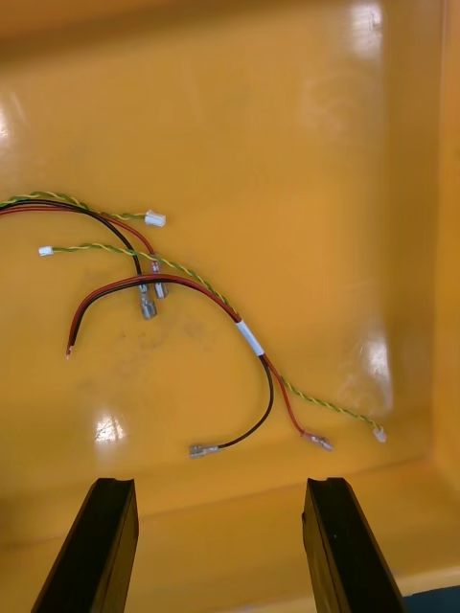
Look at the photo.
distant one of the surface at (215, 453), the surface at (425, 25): the surface at (215, 453)
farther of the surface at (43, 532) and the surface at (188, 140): the surface at (43, 532)
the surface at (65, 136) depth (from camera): 158 millimetres
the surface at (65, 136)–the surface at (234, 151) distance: 72 millimetres
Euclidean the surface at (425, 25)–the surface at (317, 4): 47 millimetres
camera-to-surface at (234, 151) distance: 167 millimetres
